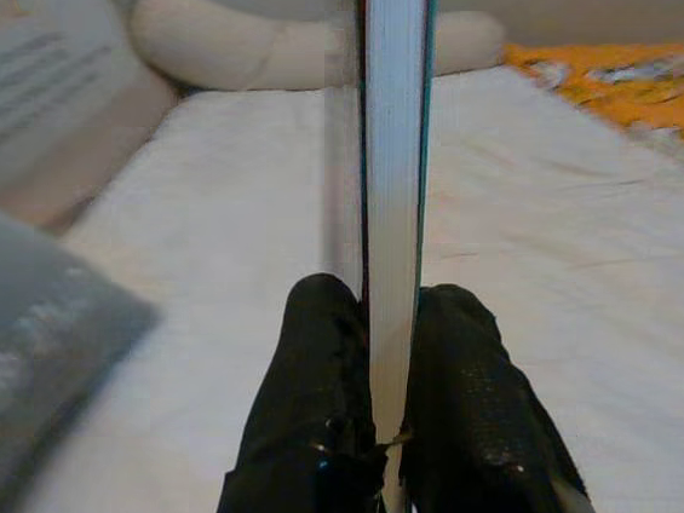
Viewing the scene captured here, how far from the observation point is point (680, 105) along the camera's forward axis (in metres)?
0.741

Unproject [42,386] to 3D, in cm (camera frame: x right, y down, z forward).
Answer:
(-17.2, 7.5, 28.2)

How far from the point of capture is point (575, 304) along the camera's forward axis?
1.315ft

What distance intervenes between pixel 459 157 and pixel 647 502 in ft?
1.561

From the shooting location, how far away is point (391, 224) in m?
0.070

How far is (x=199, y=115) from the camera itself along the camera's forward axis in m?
0.882

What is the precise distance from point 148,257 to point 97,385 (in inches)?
7.00

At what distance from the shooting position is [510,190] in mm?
573

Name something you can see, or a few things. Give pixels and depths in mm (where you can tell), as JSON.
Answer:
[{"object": "long cream bolster", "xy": [246, 45], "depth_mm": 947}, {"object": "white quilted mattress", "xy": [561, 275], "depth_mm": 434}, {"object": "orange patterned sheet", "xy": [634, 80], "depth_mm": 856}, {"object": "grey pillow", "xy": [29, 372], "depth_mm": 273}, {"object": "teal cover", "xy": [425, 155]}]

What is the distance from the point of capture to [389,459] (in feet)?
0.239

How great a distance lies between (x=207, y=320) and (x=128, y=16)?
74.5 centimetres

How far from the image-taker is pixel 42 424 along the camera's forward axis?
11.16 inches

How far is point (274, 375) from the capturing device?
68 mm

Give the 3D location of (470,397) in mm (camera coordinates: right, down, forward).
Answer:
(16, 18, 63)

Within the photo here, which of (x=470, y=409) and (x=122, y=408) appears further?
(x=122, y=408)

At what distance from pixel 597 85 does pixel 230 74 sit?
2.207ft

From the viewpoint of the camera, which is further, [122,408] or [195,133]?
[195,133]

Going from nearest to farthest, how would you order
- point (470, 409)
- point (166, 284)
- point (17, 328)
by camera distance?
1. point (470, 409)
2. point (17, 328)
3. point (166, 284)
